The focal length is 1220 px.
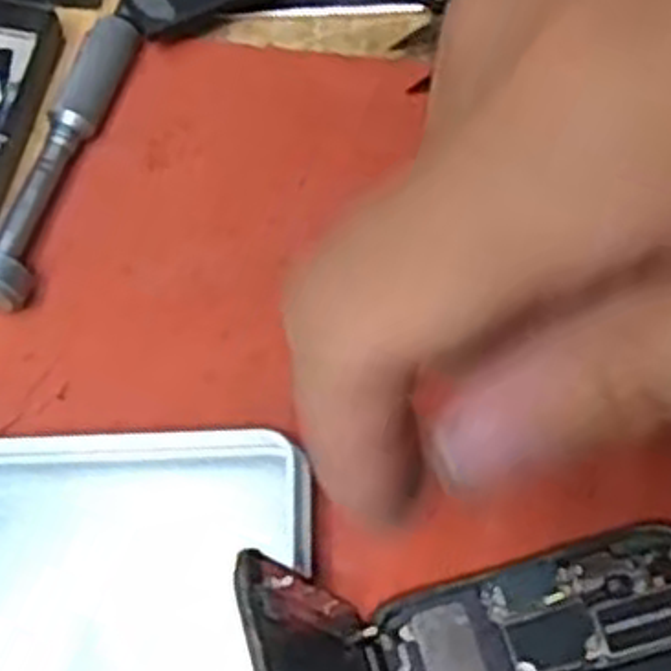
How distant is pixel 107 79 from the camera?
300mm

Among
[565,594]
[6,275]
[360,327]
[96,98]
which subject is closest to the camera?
[360,327]

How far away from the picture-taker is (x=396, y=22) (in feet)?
1.02

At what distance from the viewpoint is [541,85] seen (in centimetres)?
14.2

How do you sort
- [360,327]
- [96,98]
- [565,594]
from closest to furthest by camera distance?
[360,327] → [565,594] → [96,98]

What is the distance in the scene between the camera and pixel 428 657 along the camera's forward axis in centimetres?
24.0

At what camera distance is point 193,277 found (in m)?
0.28

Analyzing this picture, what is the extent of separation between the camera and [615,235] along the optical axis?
144 mm

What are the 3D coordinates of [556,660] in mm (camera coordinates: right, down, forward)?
(42, 62, 237)

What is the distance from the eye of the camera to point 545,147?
0.14 m

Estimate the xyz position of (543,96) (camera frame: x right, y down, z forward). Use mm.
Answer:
(24, -28, 142)

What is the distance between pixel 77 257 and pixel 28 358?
2.7 cm

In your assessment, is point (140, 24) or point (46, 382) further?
point (140, 24)

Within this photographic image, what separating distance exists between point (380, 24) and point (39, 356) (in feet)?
0.40

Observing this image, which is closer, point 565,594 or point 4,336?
point 565,594

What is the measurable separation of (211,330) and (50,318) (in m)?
0.04

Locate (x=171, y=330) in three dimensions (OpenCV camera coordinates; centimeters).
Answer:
(-3.8, -0.1, 27.8)

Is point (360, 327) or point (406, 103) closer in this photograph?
point (360, 327)

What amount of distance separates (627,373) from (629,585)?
92mm

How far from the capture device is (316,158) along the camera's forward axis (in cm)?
29.3

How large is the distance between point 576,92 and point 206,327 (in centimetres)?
15.0

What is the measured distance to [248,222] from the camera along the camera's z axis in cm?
28.8
